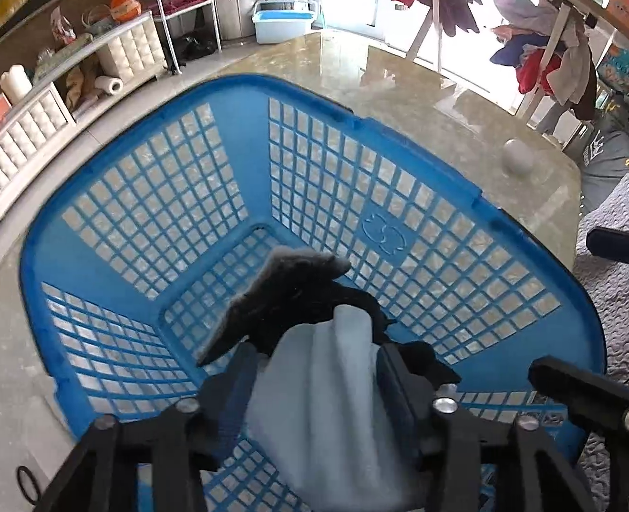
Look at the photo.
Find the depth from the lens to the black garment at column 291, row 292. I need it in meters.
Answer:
approximately 0.149 m
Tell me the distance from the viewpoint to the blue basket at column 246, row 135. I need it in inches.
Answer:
approximately 7.2 in
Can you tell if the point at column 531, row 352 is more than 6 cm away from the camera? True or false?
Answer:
true
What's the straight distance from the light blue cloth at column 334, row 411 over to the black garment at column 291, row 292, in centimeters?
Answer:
approximately 7.0 cm
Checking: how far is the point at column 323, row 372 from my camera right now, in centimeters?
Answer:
approximately 10.5 cm
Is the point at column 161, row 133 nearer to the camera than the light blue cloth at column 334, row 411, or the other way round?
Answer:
the light blue cloth at column 334, row 411
